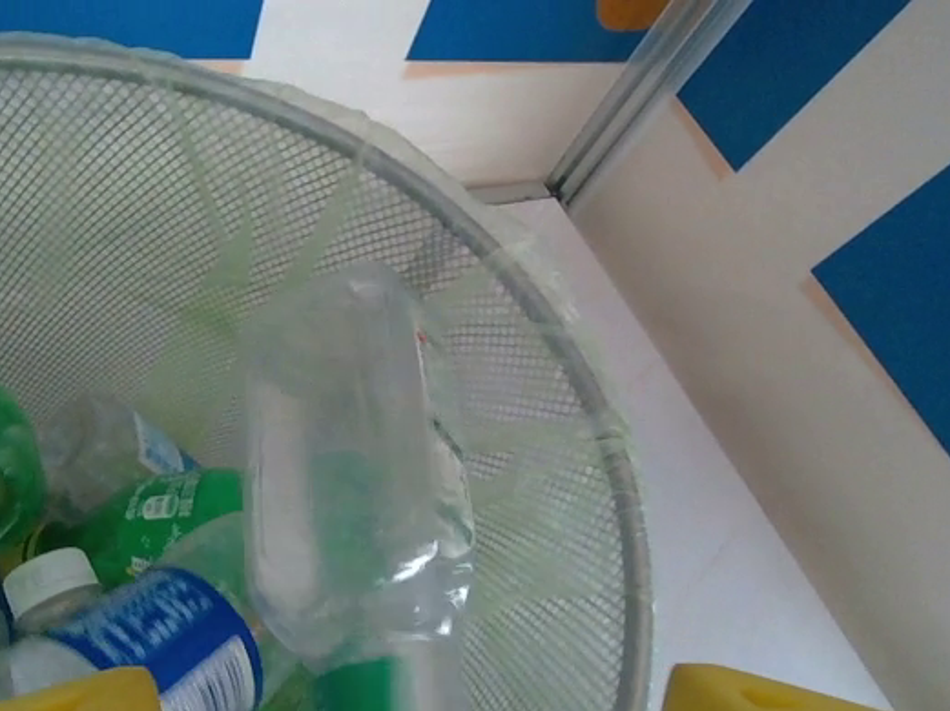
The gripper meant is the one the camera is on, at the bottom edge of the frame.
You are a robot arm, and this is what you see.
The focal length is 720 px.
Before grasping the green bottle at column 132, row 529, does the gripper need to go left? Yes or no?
yes
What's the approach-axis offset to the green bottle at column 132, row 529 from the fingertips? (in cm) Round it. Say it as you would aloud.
sixteen centimetres
